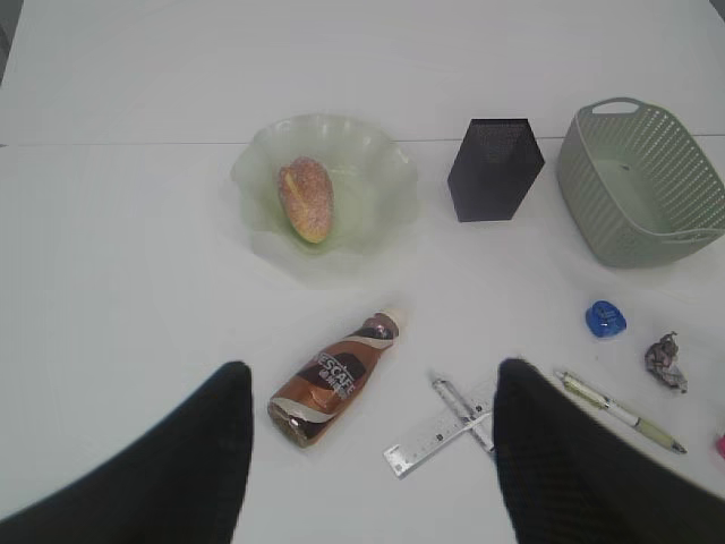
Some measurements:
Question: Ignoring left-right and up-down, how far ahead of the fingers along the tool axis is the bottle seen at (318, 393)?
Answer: approx. 0.322 meters

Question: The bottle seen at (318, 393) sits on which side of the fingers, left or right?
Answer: left

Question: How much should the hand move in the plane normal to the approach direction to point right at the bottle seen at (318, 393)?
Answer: left 0.045 meters; down 0.225 meters

